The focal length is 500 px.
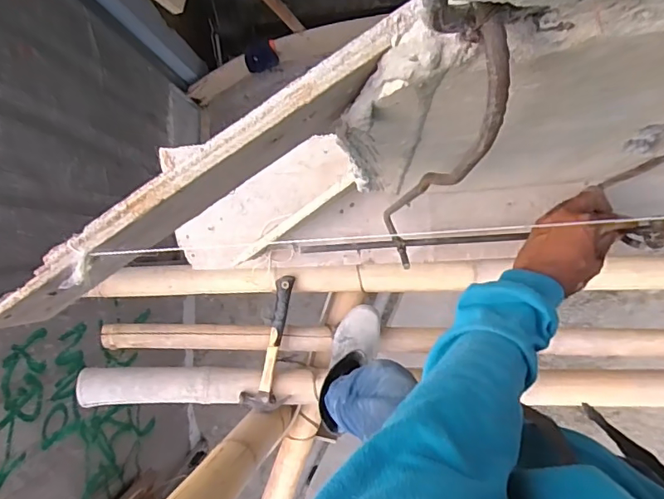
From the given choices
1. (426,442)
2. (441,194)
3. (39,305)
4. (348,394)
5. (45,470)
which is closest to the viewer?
(39,305)

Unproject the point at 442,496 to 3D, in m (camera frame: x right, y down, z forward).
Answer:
(0.061, 0.137, 0.286)

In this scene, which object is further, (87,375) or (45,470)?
(45,470)

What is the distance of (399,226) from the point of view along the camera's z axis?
2.042ft

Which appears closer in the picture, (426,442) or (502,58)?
(502,58)

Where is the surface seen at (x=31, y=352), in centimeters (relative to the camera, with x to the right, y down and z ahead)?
(-90.5, 30.9, 144.8)

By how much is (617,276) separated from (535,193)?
749mm

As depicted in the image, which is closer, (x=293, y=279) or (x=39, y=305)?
(x=39, y=305)

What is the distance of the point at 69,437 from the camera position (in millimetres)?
1592

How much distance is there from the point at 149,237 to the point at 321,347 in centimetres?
104.7

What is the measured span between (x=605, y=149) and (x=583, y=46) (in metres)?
0.232

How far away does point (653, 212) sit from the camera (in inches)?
23.84

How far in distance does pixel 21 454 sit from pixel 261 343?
2.658 feet

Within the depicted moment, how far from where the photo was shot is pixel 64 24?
172.4 cm

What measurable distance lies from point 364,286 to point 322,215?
647 mm

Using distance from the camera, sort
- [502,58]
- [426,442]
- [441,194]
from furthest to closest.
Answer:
[441,194]
[426,442]
[502,58]

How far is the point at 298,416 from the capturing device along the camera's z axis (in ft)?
4.279

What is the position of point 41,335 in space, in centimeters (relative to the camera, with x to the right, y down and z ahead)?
(-90.7, 26.6, 150.4)

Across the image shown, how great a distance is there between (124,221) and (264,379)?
1.031 meters

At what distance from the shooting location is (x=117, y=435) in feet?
6.180

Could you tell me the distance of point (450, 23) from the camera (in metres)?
0.185

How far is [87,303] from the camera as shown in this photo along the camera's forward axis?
172.2 centimetres

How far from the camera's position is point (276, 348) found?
1211mm
